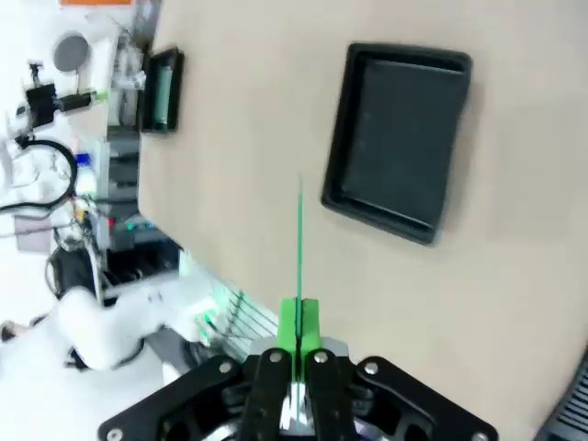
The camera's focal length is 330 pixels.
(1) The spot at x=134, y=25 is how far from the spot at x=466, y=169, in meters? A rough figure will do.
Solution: 3.45 meters
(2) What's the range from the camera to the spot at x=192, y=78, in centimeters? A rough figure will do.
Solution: 57 centimeters
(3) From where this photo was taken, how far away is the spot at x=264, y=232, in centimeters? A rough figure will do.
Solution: 49 centimeters
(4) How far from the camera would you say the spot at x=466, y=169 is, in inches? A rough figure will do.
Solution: 11 inches
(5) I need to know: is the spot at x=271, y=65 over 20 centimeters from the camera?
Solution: yes
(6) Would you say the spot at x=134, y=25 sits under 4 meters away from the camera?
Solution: yes
